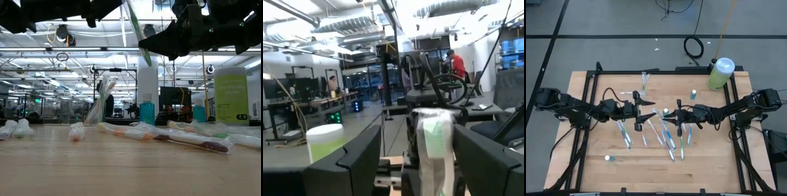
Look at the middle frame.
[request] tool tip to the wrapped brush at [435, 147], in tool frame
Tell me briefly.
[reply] It needs 0.4 inches to the right, 0.1 inches down and 0.5 inches back.
